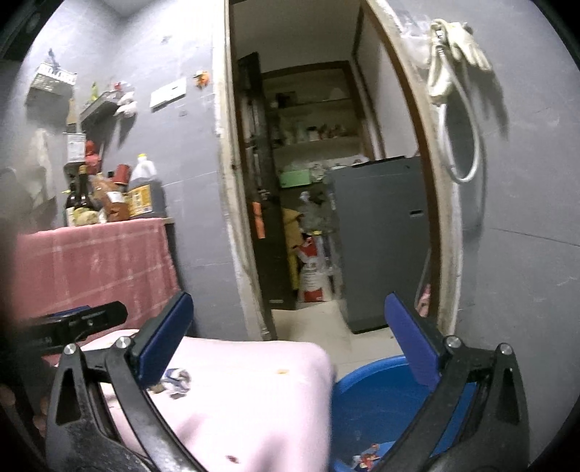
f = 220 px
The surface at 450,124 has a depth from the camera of 0.53 metres.
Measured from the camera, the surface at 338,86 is 1.77 metres away.
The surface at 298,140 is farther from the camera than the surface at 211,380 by 1.66 metres.
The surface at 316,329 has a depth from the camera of 1.20 metres.
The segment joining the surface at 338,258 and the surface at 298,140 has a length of 1.20 metres.
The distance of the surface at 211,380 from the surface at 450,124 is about 0.91 metres.
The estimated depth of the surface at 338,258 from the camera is 1.18 metres.
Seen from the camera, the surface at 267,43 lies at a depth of 1.40 metres.
